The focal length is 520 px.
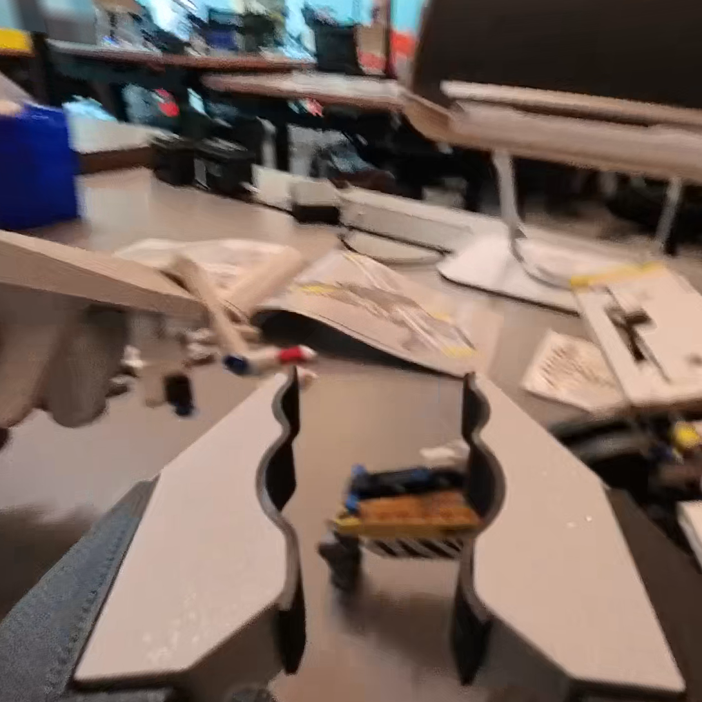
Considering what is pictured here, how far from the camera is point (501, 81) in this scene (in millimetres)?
431

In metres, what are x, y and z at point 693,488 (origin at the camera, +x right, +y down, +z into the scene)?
(0.100, 0.041, 0.140)

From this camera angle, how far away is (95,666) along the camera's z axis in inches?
2.39

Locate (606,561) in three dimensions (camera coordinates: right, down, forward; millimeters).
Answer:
(38, 32, 71)

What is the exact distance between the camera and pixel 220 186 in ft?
2.482

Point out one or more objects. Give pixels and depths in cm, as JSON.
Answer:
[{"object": "model", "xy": [407, 514], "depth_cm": 17.7}, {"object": "beam", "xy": [103, 274], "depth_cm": 16.5}, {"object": "white stand", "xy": [501, 262], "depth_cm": 54.8}, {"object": "open instruction booklet", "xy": [367, 316], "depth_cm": 39.3}, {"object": "blue bin", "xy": [12, 175], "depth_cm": 56.4}]

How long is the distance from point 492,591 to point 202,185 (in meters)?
0.797

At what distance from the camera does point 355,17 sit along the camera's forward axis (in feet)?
17.504

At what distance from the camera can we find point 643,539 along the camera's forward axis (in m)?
0.075

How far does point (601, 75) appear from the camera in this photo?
392 mm

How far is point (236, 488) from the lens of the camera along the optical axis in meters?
0.090

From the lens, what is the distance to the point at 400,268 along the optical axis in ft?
1.762
